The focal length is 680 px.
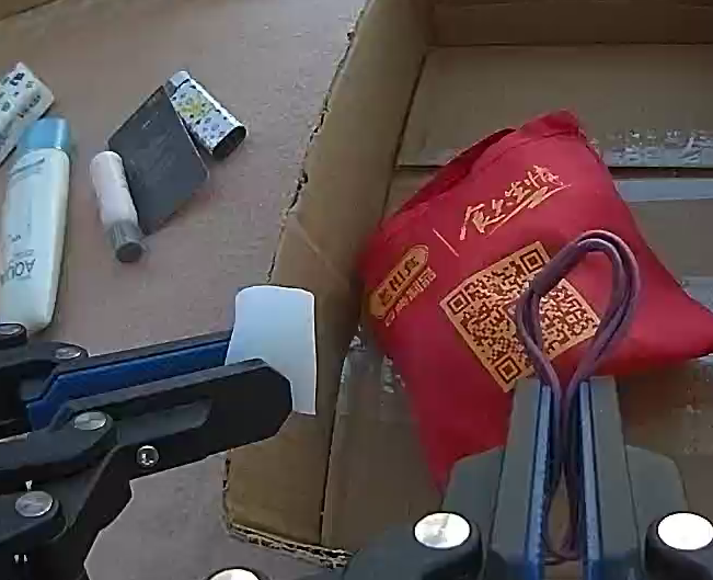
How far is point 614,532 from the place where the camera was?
7.7 centimetres

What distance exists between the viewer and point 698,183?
24.4cm

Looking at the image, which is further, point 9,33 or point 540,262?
point 9,33

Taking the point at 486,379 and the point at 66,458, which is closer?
the point at 66,458

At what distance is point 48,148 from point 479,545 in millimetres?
380

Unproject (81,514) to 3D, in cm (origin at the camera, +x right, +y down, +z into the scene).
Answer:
(-4.8, 3.7, 10.2)

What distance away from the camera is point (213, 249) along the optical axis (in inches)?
12.77

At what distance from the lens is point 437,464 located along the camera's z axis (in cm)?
19.9

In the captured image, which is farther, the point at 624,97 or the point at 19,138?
the point at 19,138

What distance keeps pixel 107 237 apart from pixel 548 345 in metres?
0.262

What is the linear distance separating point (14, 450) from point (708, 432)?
20.0 centimetres

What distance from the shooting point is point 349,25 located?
37.0cm

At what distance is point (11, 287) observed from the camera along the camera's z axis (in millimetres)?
336

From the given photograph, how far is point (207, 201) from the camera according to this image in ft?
1.117

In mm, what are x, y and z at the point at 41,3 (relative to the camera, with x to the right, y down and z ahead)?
(-320, -250, 557)

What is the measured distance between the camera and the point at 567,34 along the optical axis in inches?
11.71

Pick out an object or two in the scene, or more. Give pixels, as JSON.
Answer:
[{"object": "purple hair tie", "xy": [577, 308]}]

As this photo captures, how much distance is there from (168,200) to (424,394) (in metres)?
0.200
